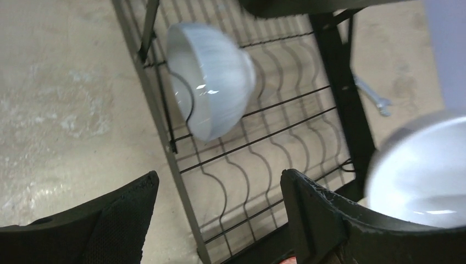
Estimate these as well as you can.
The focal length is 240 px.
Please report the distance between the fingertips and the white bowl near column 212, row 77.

around 3.3 in

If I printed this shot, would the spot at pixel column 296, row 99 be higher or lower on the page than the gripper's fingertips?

higher

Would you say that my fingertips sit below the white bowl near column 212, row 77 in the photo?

yes

